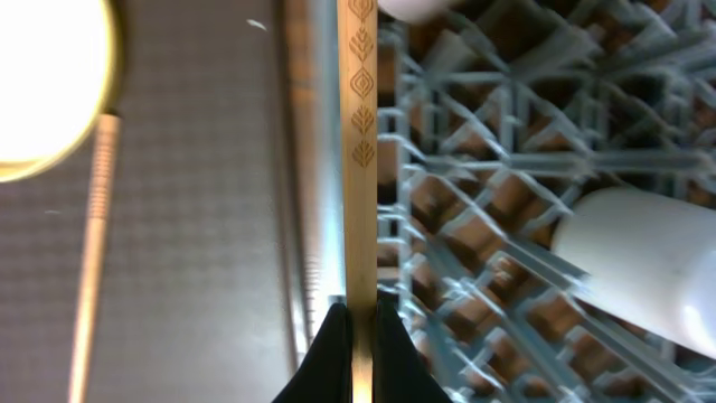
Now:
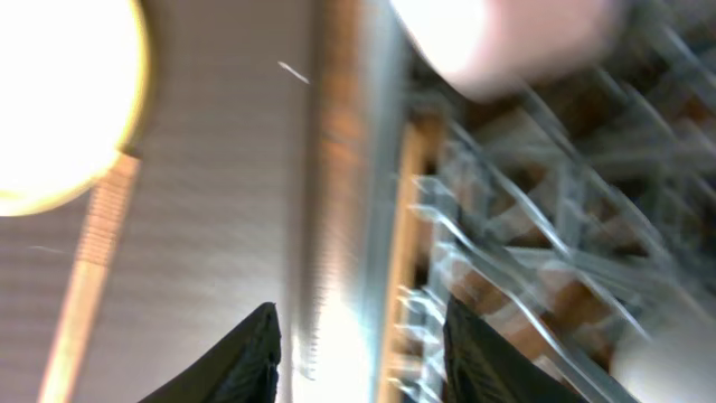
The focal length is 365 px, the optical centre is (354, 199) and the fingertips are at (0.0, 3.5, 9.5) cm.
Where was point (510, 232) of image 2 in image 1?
[463, 147]
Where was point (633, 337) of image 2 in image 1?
[568, 222]
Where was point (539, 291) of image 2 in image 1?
[491, 195]
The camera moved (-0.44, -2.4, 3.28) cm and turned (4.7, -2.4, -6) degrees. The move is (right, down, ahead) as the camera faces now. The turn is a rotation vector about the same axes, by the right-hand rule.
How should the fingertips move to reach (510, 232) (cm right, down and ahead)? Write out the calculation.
In image 1: (463, 147)
Lens distortion: small
Without the rotation = (463, 147) rotated by (-4.7, 2.4, 6) degrees = (482, 189)
Shift in y = 189 - 232 = -43 px
Pixels from centre = 189 - 199 = -10 px
Depth = (focal length · move down - pixels from centre · move ahead) / shift = (365 · (-2.4) - (-10) · 3.28) / (-43) = (-876 - (-32.8)) / (-43) = -843.2 / (-43) = 19.6 cm
Right of the camera = (x - centre x) · depth / focal length = (510 - 354) · 19.6 / 365 = 8.4 cm
Down from the camera = (y - centre y) · depth / focal length = (232 - 199) · 19.6 / 365 = 1.8 cm
From the fingertips = (right, down, depth) - fingertips = (8.4, 1.8, 19.6) - (0.0, 3.5, 9.5) = (8.4, -1.7, 10.1) cm
Would the fingertips close on that exact spot? no
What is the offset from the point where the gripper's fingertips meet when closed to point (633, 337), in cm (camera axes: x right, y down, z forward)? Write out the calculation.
In image 1: (568, 222)
Lens distortion: small
Without the rotation = (568, 222) rotated by (-4.7, 2.4, 6) degrees = (586, 277)
Shift in y = 277 - 337 = -60 px
Pixels from centre = 277 - 199 = 78 px
Depth = (focal length · move down - pixels from centre · move ahead) / shift = (365 · (-2.4) - 78 · 3.28) / (-60) = (-876 - 255.84) / (-60) = -1131.84 / (-60) = 18.9 cm
Right of the camera ≈ 14.7 cm
Down from the camera ≈ 7.2 cm
From the fingertips = (right, down, depth) - fingertips = (14.7, 7.2, 18.9) - (0.0, 3.5, 9.5) = (14.7, 3.7, 9.4) cm
Would the fingertips close on that exact spot? no
